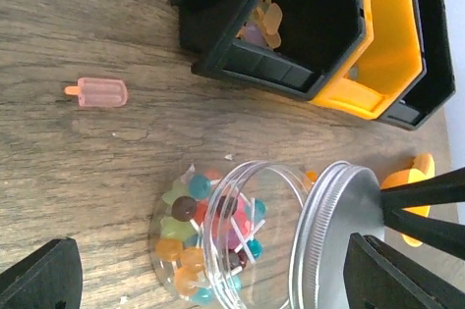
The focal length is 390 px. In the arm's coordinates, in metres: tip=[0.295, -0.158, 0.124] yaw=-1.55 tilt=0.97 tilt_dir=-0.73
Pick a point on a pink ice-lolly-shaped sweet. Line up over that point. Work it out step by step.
Pink ice-lolly-shaped sweet: pixel (94, 91)
Where the gripper would land: (35, 235)
Offset right in the image ≈ 0.023 m
Offset up in the image ≈ 0.073 m
Image right, in the arm's axes = (cos(yaw), sin(yaw)) = (cos(-1.55), sin(-1.55)) = (0.021, -1.000)
Image up, in the arm's axes = (-sin(yaw), cos(yaw)) = (1.000, 0.021)
Move = offset right × image right + offset up × image up = 0.023 × (0.021, -1.000) + 0.073 × (1.000, 0.021) = (0.073, -0.021) m
Target = tip + move = (0.295, -0.158) + (0.073, -0.021) = (0.368, -0.179) m
Length of the move = √(0.073² + (-0.021)²) = 0.076 m
Lined up before the move (within 0.02 m)? 0.076 ≥ 0.02, so no
